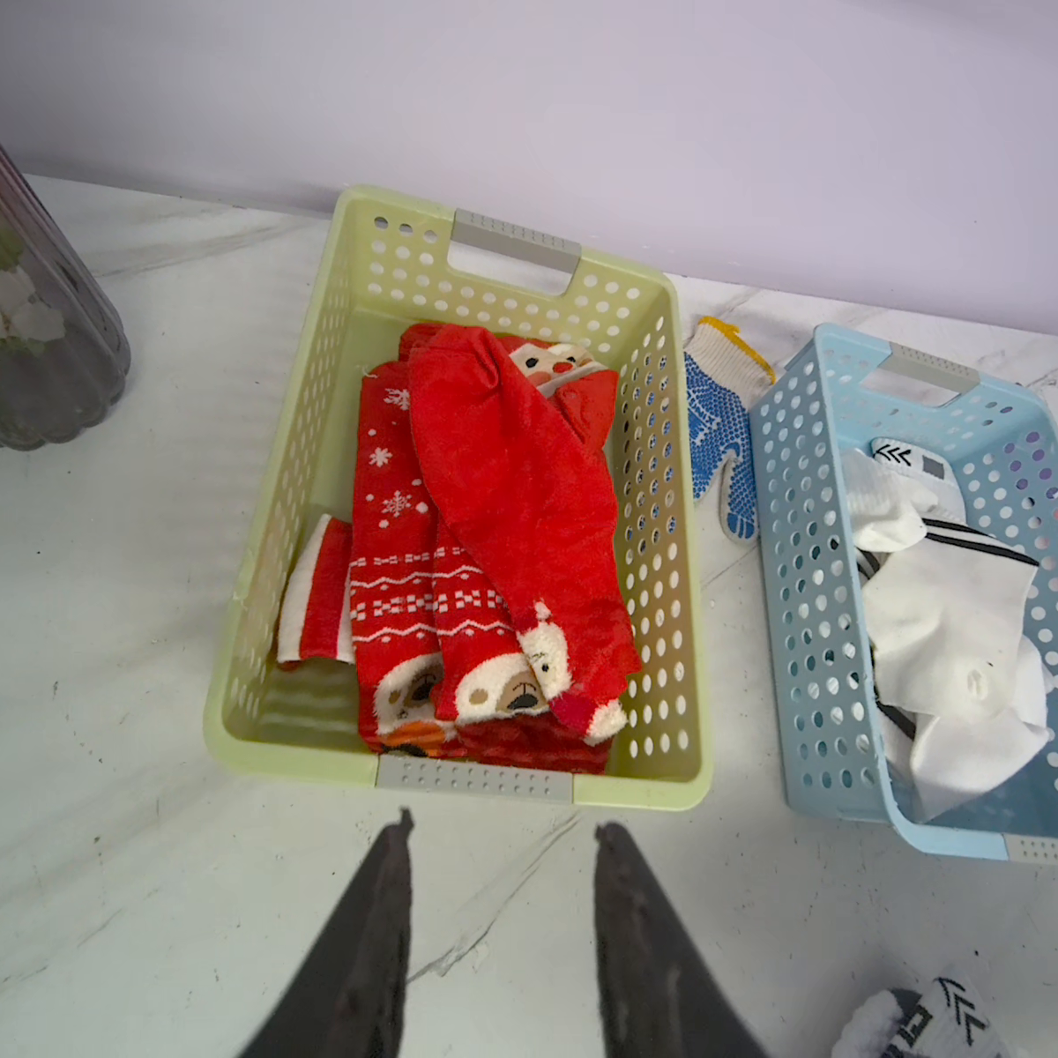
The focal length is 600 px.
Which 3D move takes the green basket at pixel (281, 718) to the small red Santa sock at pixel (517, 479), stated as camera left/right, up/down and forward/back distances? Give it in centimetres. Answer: 11.7 right; 11.2 up; 1.2 forward
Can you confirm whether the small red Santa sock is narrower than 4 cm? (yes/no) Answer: No
